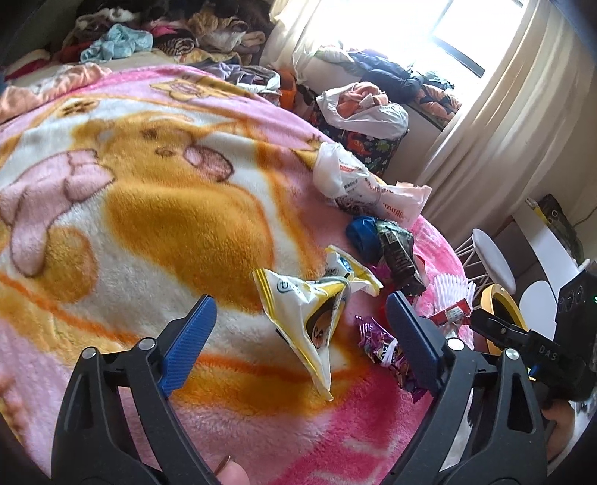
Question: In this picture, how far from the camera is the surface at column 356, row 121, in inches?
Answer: 38.1 in

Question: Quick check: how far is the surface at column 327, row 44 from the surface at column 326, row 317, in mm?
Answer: 1873 mm

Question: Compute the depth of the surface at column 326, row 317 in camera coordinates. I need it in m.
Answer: 0.132 m

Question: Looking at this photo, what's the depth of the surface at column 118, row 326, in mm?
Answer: 101 mm

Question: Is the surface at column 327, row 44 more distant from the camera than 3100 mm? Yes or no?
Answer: No

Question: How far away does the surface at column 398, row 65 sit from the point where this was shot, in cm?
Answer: 113.0 cm

